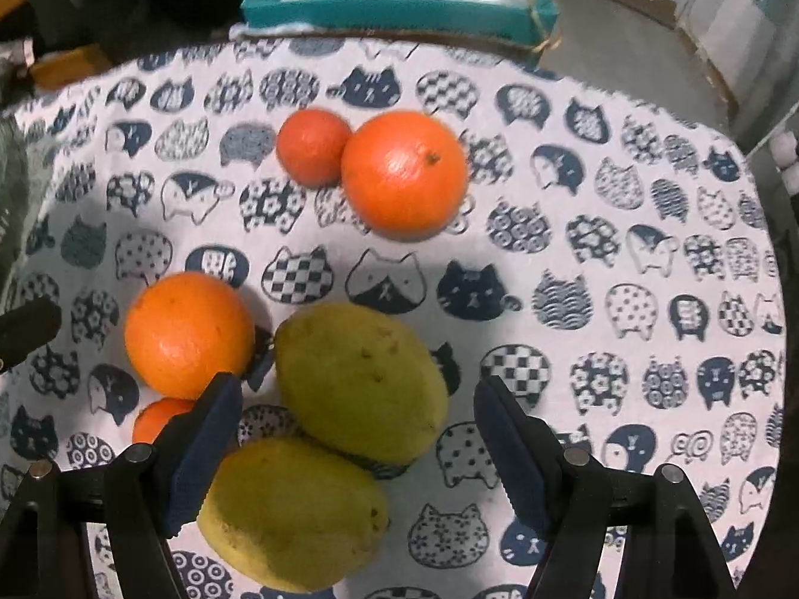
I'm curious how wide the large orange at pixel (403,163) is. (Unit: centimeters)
Close to 6.2 cm.
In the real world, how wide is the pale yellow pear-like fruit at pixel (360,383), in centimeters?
7.4 cm wide.
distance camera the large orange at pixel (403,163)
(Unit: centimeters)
16.1 cm from the camera.
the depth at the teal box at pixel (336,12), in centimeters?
Around 31.1 cm.
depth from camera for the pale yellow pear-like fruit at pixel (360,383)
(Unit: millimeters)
The camera is 130 mm from the pale yellow pear-like fruit at pixel (360,383).
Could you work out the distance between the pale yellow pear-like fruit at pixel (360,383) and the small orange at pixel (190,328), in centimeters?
Looks like 7.4 cm.
